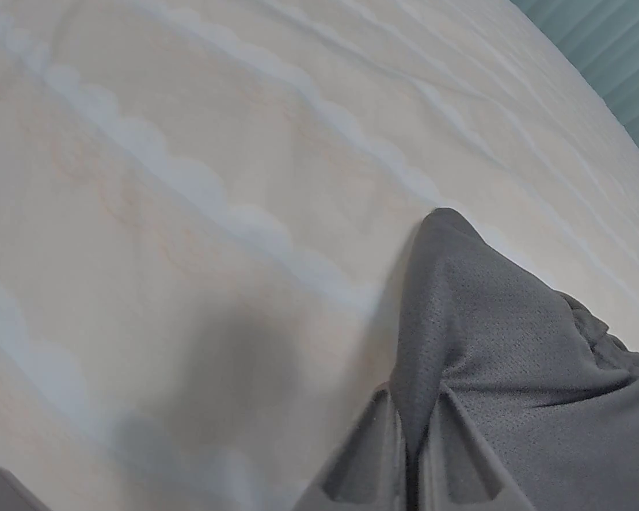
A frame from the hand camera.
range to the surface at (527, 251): 0.168 meters
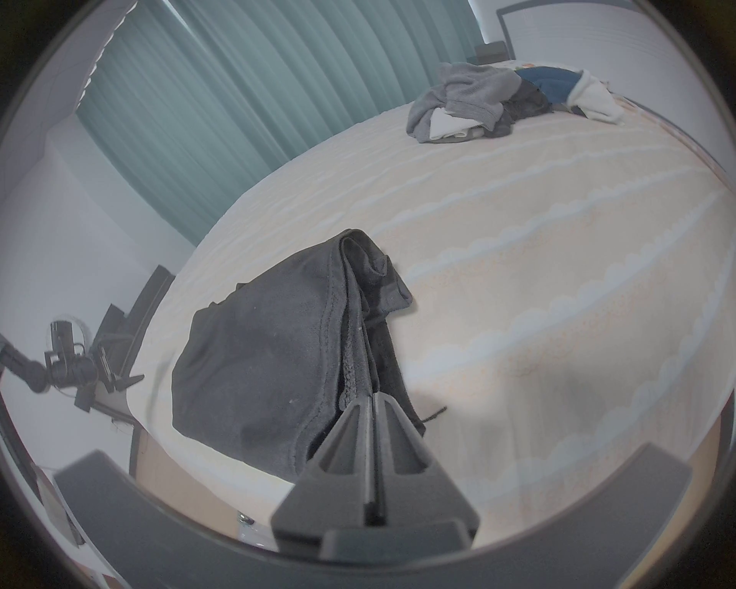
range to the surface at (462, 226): 0.166 meters
